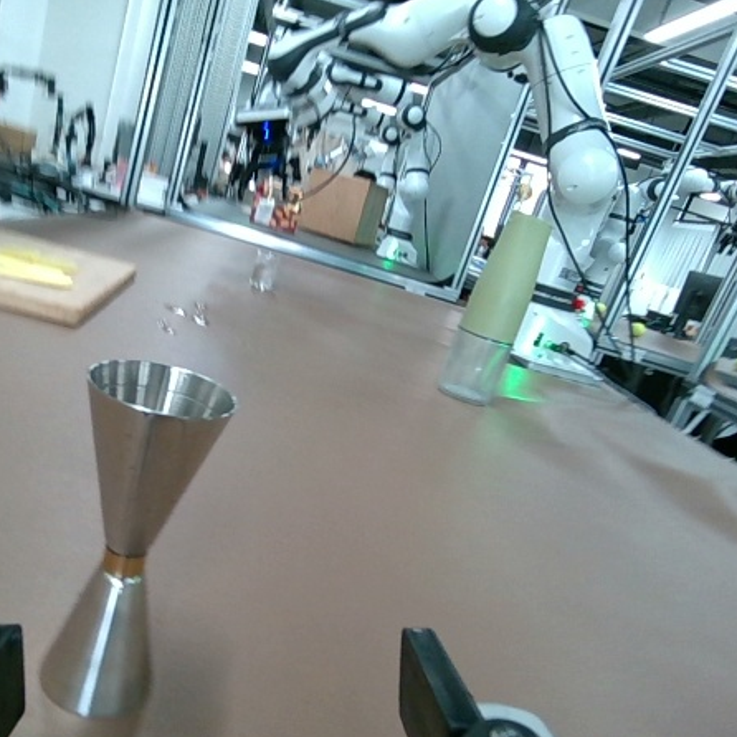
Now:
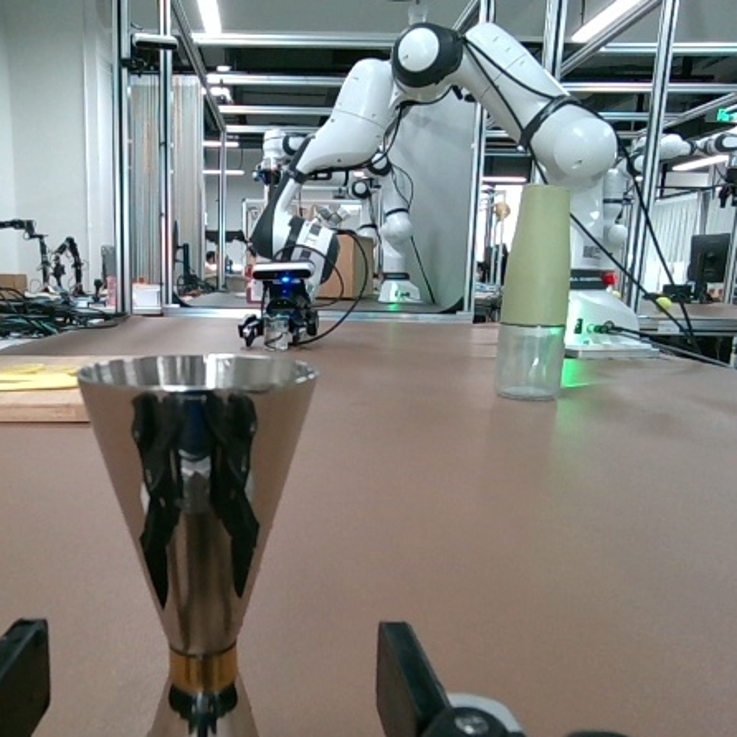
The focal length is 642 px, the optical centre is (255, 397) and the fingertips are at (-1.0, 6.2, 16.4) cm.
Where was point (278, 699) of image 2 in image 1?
[169, 592]
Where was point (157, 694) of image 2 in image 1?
[88, 570]
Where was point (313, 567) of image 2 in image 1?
[224, 504]
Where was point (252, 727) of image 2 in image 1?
[145, 605]
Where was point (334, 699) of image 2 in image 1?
[209, 602]
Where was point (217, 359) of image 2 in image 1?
[180, 372]
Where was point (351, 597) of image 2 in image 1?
[245, 535]
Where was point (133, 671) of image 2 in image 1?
[74, 551]
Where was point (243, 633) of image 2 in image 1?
[156, 544]
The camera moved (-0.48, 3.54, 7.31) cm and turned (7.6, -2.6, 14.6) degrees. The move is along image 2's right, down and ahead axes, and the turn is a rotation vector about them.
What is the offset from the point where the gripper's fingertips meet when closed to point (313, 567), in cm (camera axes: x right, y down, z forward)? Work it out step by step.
In image 1: (224, 504)
Lens distortion: small
Without the rotation = (224, 504) rotated by (-7.6, 2.6, -14.6) degrees = (292, 594)
Shift in y = 594 - 567 = 27 px
Pixels from centre = 594 - 397 = 197 px
Depth = (focal length · move down - pixels from centre · move ahead) / shift = (642 · 3.54 - 197 · 7.31) / 27 = (2272.68 - 1440.07) / 27 = 832.61 / 27 = 30.8 cm
Right of the camera = (x - centre x) · depth / focal length = (313 - 255) · 30.8 / 642 = 2.8 cm
Down from the camera = (y - centre y) · depth / focal length = (567 - 397) · 30.8 / 642 = 8.2 cm
From the fingertips = (right, down, depth) - fingertips = (2.8, 8.2, 30.8) - (-1.0, 6.2, 16.4) = (3.8, 2.0, 14.4) cm
Would the fingertips close on that exact spot? no
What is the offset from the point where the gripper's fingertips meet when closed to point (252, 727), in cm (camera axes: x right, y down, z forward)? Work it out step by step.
In image 1: (145, 605)
Lens distortion: small
Without the rotation = (145, 605) rotated by (-7.6, 2.6, -14.6) degrees = (239, 721)
Shift in x = 239 - 252 = -13 px
Pixels from centre = 239 - 255 = -16 px
Depth = (focal length · move right - pixels from centre · move ahead) / shift = (642 · (-0.48) - (-16) · 7.31) / (-13) = (-308.16 - (-116.96)) / (-13) = -191.2 / (-13) = 14.7 cm
Right of the camera = (x - centre x) · depth / focal length = (252 - 255) · 14.7 / 642 = -0.1 cm
Down from the camera = (y - centre y) · depth / focal length = (727 - 397) · 14.7 / 642 = 7.6 cm
From the fingertips = (right, down, depth) - fingertips = (-0.1, 7.6, 14.7) - (-1.0, 6.2, 16.4) = (0.9, 1.4, -1.7) cm
Would the fingertips close on that exact spot? maybe
